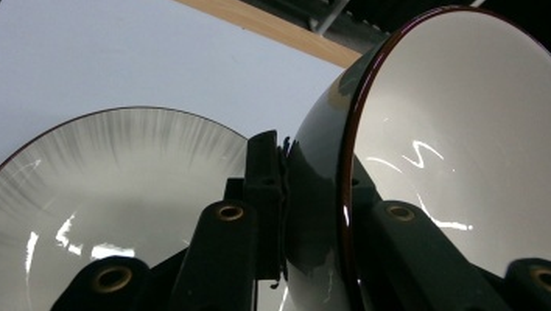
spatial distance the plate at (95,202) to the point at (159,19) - 0.196 metres
